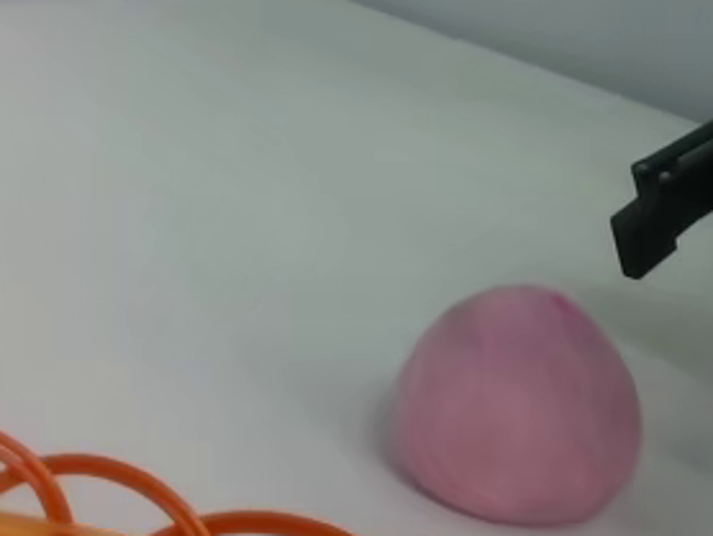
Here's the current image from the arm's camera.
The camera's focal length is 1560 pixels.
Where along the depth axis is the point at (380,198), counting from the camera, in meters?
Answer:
The camera is 0.570 meters from the point at (380,198).
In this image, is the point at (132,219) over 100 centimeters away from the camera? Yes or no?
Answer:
no
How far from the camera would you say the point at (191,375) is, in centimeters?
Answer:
Estimated at 40.6 centimeters.
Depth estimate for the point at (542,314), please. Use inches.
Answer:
14.9 inches, roughly.
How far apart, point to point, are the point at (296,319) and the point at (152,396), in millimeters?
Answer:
My estimate is 72 millimeters.
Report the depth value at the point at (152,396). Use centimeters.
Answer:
It's roughly 39.1 centimeters from the lens.
